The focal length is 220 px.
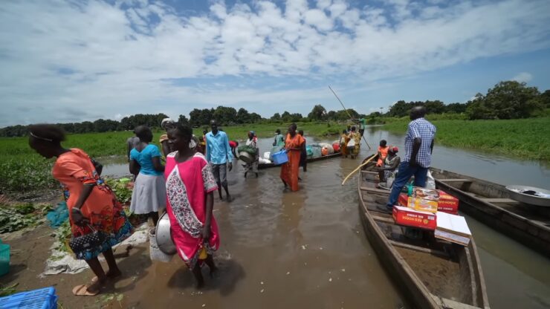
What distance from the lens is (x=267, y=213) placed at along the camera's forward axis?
5098mm

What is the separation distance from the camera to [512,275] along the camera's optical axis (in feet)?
9.88

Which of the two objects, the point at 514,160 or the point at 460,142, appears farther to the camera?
the point at 460,142

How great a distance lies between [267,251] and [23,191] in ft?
27.9

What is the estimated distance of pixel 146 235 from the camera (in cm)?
406

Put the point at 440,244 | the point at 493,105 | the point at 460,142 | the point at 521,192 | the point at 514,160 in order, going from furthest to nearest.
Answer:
1. the point at 493,105
2. the point at 460,142
3. the point at 514,160
4. the point at 521,192
5. the point at 440,244

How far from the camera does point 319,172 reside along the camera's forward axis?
8.68m

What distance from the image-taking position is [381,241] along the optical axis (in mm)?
2977

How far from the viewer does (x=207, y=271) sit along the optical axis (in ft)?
10.1

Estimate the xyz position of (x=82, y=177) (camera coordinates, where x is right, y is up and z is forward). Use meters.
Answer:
(-1.89, -0.22, 2.20)

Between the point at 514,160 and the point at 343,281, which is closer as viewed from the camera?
the point at 343,281

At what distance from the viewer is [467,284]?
7.45 ft

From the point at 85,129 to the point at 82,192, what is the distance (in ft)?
293

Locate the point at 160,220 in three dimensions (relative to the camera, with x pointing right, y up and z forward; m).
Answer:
(-1.25, -0.72, 2.46)

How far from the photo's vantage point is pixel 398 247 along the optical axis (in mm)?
3158

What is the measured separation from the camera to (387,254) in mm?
2830

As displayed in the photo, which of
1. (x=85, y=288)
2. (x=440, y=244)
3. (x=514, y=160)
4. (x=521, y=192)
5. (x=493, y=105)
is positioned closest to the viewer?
(x=85, y=288)

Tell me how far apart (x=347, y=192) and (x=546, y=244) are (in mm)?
3671

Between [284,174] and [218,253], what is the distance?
3.26m

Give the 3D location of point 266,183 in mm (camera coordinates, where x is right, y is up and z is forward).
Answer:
(-283, -973, 7418)

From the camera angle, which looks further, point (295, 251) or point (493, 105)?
point (493, 105)

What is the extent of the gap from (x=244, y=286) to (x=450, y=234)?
260 centimetres

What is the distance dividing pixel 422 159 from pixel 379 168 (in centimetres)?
276
